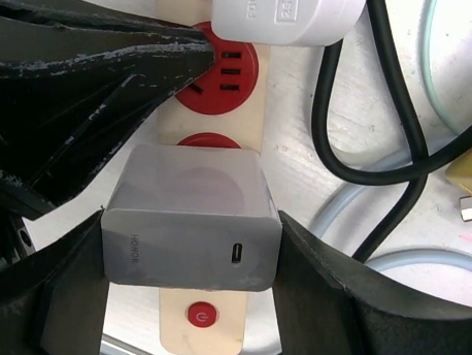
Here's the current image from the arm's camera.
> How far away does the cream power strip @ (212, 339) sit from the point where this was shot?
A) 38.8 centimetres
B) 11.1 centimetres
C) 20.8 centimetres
C) 20.8 centimetres
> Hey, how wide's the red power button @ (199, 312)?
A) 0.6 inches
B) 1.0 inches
A) 0.6 inches
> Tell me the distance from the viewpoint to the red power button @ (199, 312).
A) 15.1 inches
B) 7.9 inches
B) 7.9 inches
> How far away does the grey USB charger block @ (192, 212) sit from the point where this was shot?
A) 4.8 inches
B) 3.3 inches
A) 4.8 inches
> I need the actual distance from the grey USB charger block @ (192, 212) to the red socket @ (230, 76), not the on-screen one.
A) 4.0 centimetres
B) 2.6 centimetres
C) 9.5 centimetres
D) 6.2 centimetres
D) 6.2 centimetres
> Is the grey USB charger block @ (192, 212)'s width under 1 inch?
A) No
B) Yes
A) No
